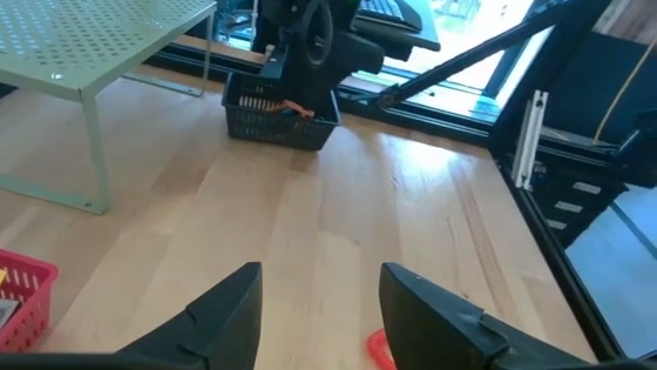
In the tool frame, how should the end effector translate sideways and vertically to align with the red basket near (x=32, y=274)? 182 millimetres to the left, 70 millimetres down
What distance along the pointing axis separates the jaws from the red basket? around 128 millimetres
